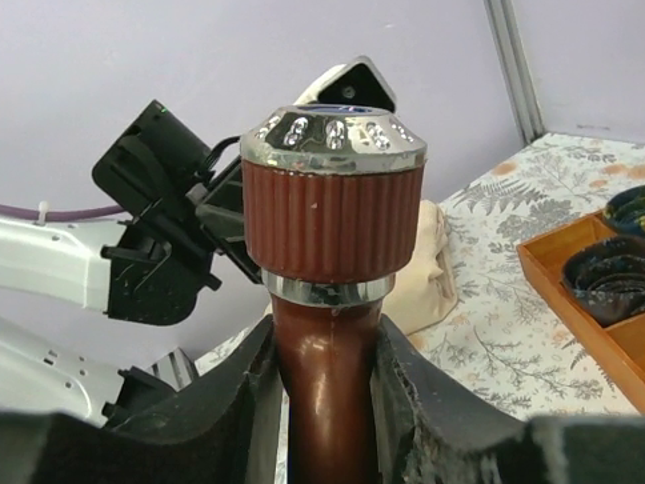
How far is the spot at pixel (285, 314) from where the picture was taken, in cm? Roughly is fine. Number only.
11
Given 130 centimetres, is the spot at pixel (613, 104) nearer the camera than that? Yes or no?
Yes.
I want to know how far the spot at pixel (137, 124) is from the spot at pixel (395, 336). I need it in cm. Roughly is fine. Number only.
28
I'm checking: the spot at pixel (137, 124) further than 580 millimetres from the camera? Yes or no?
No.
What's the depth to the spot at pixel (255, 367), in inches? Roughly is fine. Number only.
4
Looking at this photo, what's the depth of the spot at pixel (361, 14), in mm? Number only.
784
